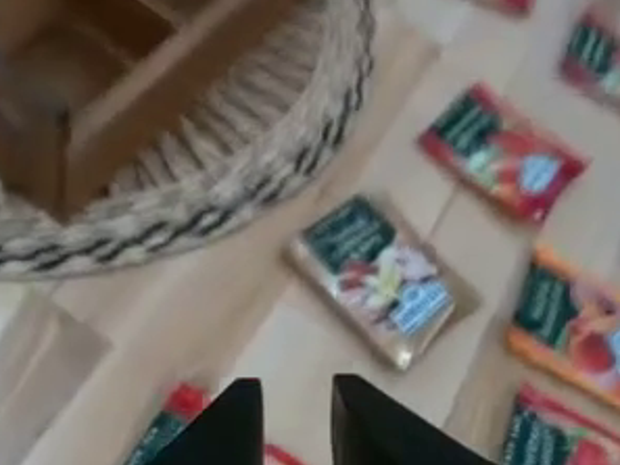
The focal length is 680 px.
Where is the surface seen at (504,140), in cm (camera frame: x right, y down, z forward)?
(10.2, -4.8, 37.9)

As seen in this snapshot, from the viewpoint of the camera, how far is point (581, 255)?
36.1 cm

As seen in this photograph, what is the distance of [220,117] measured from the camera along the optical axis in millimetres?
328

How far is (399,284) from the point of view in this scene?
1.008 feet

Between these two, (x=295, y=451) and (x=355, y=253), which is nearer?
(x=295, y=451)

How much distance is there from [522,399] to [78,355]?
19.2 cm

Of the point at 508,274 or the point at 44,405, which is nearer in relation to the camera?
the point at 44,405

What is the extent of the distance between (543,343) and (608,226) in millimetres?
92

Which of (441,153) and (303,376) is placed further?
(441,153)

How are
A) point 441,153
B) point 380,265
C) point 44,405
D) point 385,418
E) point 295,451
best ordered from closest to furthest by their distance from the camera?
point 385,418 → point 44,405 → point 295,451 → point 380,265 → point 441,153

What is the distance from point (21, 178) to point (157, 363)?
9.0 cm

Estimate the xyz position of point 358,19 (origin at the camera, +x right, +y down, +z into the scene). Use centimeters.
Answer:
(2.5, -11.7, 39.1)

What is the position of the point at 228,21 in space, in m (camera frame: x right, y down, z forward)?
(-0.036, -0.090, 0.296)

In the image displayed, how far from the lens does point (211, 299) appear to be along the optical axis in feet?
0.923

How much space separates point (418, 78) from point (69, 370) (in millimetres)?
247

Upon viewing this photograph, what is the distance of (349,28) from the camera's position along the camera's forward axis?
386 mm

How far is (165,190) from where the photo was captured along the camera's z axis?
0.970 feet

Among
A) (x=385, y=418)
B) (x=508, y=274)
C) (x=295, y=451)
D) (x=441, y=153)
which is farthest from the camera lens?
(x=441, y=153)

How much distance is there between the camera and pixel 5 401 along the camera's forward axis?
0.766 ft

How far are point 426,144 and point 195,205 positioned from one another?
0.133 meters

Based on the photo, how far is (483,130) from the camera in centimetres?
38.1

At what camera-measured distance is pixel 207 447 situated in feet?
0.251

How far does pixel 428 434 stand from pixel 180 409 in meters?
0.185
